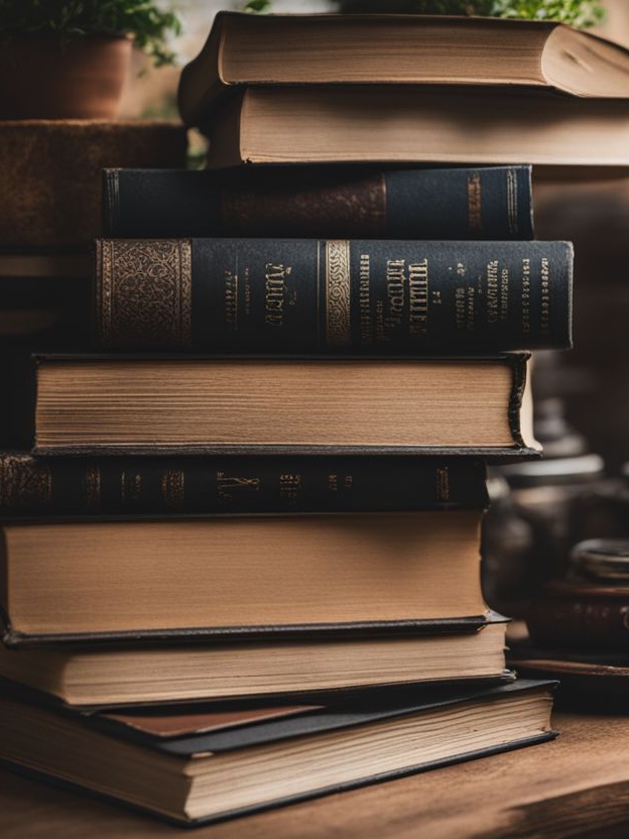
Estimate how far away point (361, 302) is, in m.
0.887
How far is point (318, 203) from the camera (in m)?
0.923
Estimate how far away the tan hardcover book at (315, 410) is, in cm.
88.0
